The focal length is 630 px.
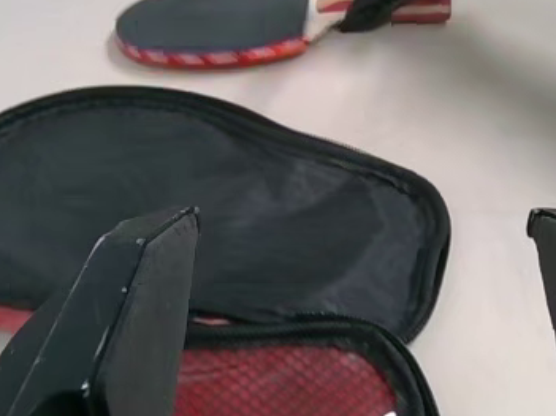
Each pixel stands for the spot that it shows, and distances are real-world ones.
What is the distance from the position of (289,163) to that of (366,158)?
0.129 feet

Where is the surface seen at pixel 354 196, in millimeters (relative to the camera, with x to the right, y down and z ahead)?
(35, -5, 290)

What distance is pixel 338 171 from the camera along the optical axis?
1.010 ft

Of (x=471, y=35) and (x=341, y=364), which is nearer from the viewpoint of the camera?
(x=341, y=364)

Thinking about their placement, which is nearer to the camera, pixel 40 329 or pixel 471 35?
pixel 40 329

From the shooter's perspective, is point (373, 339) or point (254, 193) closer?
point (373, 339)

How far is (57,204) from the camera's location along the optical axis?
312 millimetres

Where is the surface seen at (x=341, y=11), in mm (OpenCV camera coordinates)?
(47, -146, 457)

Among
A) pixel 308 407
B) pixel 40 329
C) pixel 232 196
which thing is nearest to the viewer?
pixel 40 329

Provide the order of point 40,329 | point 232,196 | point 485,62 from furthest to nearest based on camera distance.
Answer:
point 485,62, point 232,196, point 40,329

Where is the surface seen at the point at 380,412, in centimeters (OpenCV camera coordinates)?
(3.4, 6.7, 20.8)

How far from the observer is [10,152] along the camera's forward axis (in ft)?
1.154

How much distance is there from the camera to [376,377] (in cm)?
21.7

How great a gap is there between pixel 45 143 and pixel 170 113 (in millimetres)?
71

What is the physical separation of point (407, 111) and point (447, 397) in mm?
189

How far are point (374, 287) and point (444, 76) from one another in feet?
0.611

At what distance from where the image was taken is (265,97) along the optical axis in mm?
387

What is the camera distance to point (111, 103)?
39.1 cm

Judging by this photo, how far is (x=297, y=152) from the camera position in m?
0.327

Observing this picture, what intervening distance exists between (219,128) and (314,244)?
118 millimetres

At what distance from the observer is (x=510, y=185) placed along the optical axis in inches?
11.61

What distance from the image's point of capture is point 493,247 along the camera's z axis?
0.264 m

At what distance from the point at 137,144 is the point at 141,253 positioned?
28.2cm
